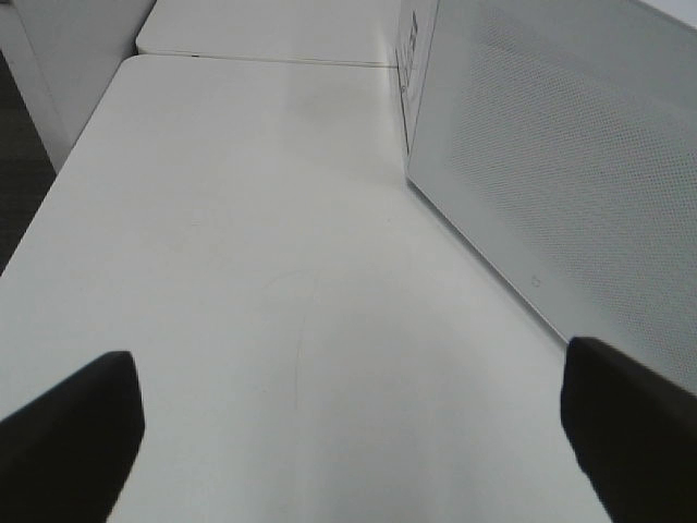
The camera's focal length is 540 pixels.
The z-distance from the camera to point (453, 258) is 0.464 m.
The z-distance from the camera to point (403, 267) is 0.455 m.
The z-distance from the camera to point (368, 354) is 0.396 m.
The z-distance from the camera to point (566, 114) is 0.339 m.
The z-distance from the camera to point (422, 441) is 0.354 m.
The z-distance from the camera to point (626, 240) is 0.331 m.
